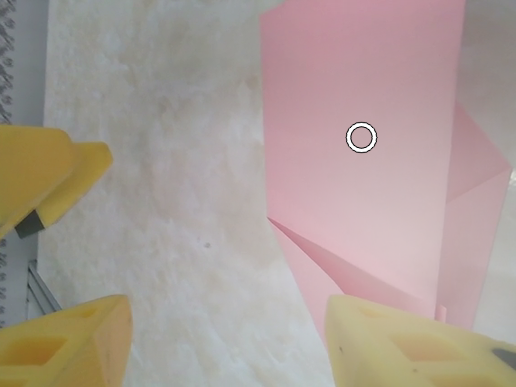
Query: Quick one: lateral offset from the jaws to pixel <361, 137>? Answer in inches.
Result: 2.0 inches right.
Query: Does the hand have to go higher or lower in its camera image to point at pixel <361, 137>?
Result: Up.
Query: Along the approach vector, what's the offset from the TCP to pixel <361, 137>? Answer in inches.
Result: Approx. 2.4 inches.
